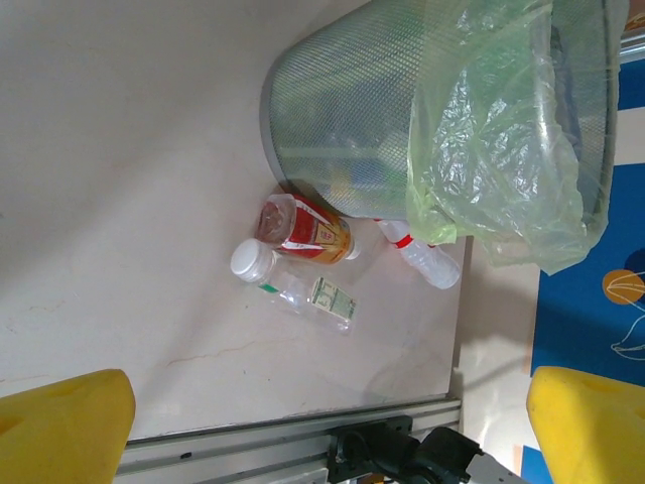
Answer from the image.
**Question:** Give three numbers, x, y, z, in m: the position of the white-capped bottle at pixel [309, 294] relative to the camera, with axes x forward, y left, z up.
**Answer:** (0.406, 0.013, -0.055)

